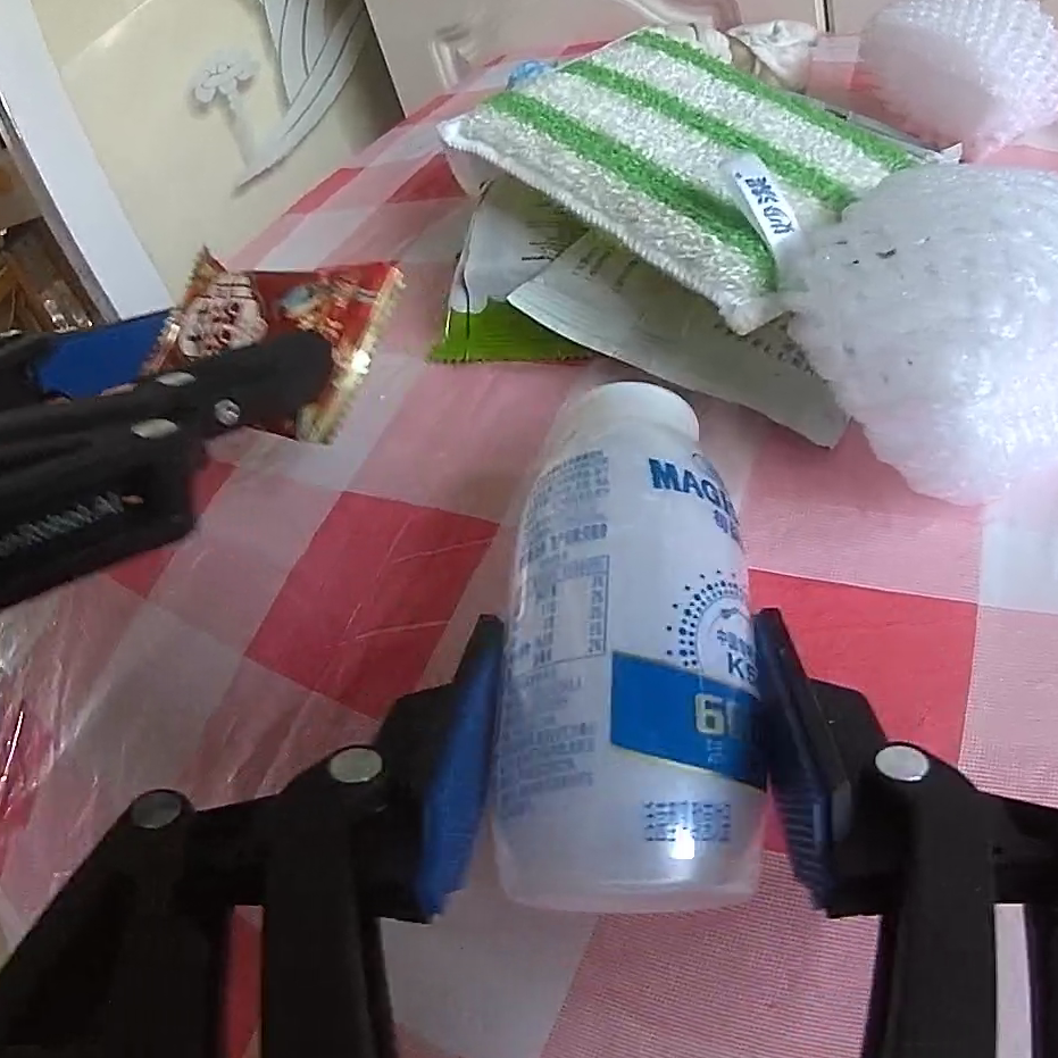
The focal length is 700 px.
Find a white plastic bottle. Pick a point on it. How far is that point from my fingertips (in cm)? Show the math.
Where the fingertips would meet: at (635, 646), depth ≈ 12.9 cm
White plastic bottle: at (630, 533), depth ≈ 10.9 cm
Forward = object depth − fingertip depth = 10.9 − 12.9 = -2.0 cm
Right of the fingertips ≈ -0.1 cm
Down from the fingertips ≈ -2.4 cm
Distance = √(forward² + right² + down²) = √((-2.0)² + (-0.1)² + (-2.4)²) = 3.1 cm
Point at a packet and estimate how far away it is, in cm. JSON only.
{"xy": [277, 311], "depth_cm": 16.5}
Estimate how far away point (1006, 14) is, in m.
0.208
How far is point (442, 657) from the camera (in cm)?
14.8
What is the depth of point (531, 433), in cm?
19.1
